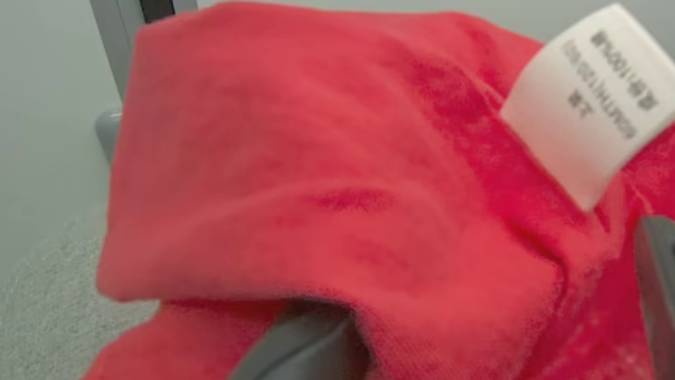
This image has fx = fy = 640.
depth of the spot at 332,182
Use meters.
It's roughly 0.095 m from the lens.

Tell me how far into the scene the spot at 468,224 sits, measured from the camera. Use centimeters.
Close to 10.2 cm.

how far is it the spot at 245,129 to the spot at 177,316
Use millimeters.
The distance is about 32 mm.

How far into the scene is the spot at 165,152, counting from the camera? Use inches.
It's about 4.5 in away.

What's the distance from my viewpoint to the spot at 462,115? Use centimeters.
The depth is 10.8 cm.

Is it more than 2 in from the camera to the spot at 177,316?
Yes.

